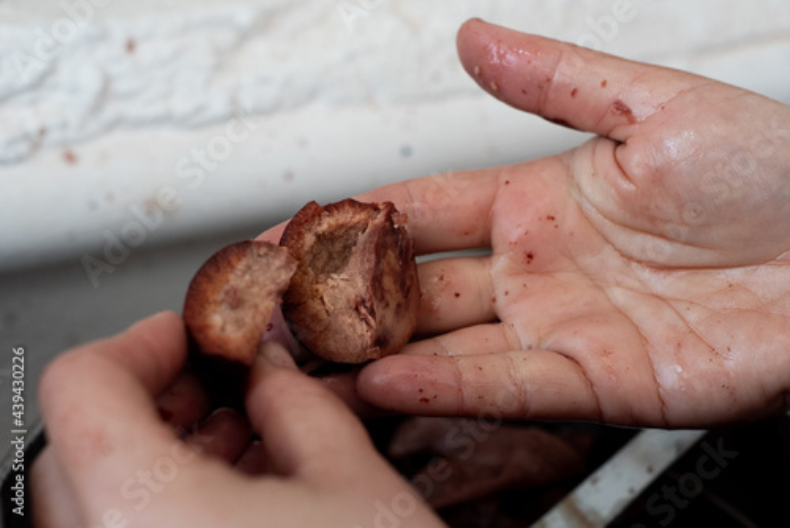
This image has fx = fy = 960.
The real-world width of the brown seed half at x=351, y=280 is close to 42 millimetres.
